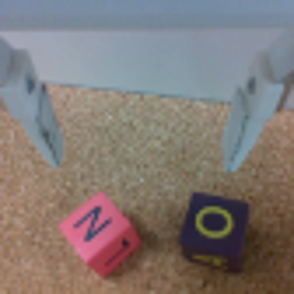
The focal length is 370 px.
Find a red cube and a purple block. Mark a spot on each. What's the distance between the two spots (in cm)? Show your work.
Red cube: pixel (103, 236), depth ≈ 22.2 cm
Purple block: pixel (215, 232), depth ≈ 21.2 cm
Gap across the image ≈ 6.6 cm
Depth gap = 22.2 − 21.2 = 1.0 cm
Total distance = √(gap across the image² + depth gap²) = √(6.6² + 1.0²) = 6.7 cm
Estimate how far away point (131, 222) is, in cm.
26.2
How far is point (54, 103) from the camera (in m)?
0.34
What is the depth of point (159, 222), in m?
0.26
